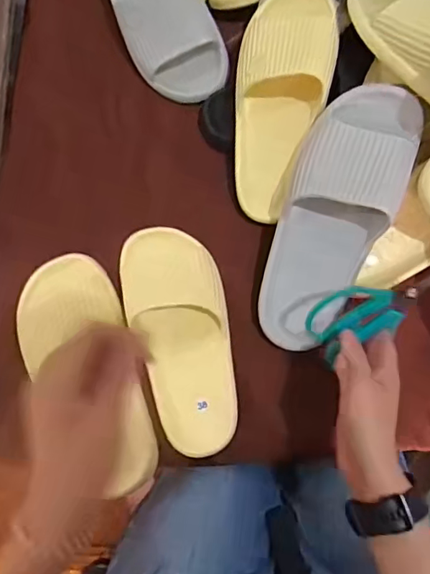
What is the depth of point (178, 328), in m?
0.478
